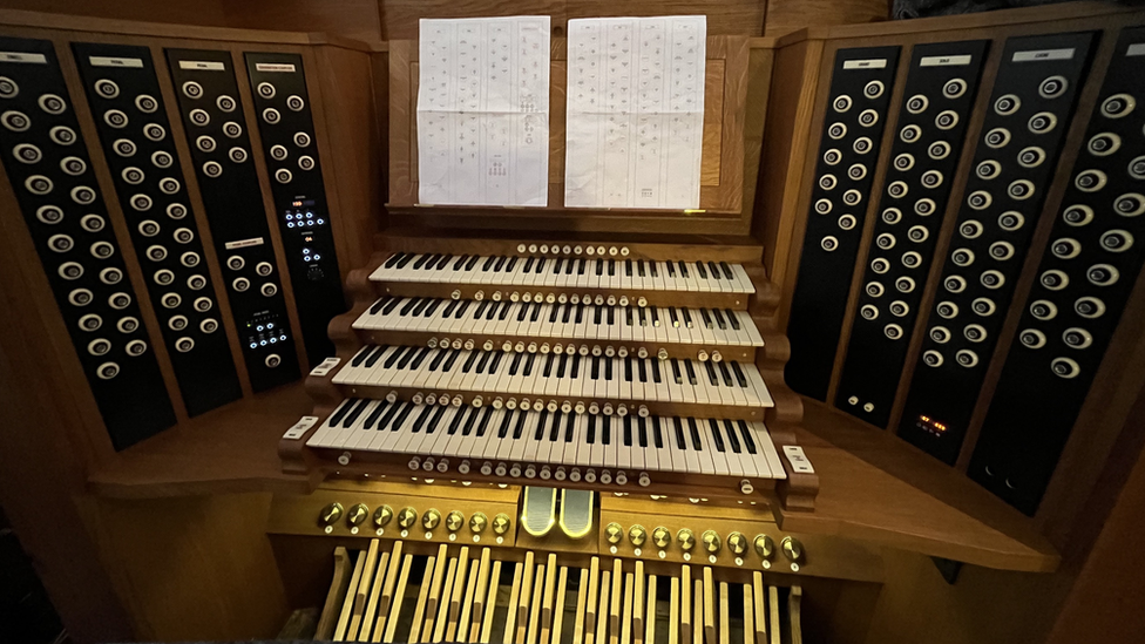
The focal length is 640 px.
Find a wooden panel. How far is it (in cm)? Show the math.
Pixel: (713, 146)
Edge pixels: (390, 131), (742, 131)
Span in pixels = 742 − 390 = 352 px
Real span ≈ 78.0 cm
Distance = focal length × real span ÷ span in pixels = 640 × 78.0 ÷ 352 = 141.8 cm
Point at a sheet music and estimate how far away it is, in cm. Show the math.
Pixel: (635, 112)
Edge pixels: (628, 205), (642, 18)
Span in pixels = √((642 − 628)² + (205 − 18)²) = 188 px
Real span ≈ 41.5 cm
Distance = focal length × real span ÷ span in pixels = 640 × 41.5 ÷ 188 = 141.3 cm
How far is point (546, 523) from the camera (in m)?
1.532
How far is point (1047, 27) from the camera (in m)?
1.002
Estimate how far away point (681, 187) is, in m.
1.427
